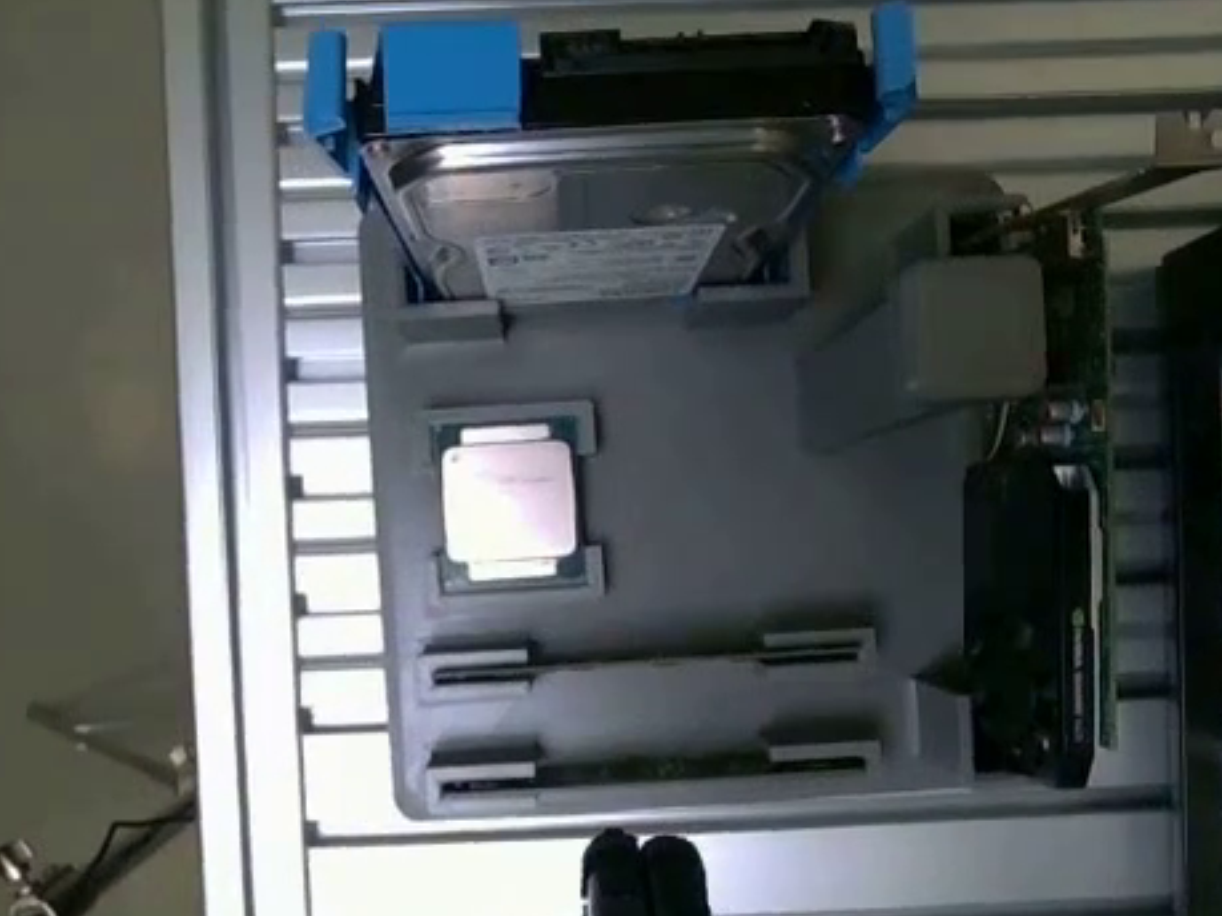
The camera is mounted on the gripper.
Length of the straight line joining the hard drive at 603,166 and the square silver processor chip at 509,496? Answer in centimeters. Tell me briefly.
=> About 14.0 centimeters.
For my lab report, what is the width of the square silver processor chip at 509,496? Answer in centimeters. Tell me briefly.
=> Looks like 4.3 centimeters.
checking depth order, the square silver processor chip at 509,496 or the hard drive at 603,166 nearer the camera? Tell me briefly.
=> Should be the hard drive.
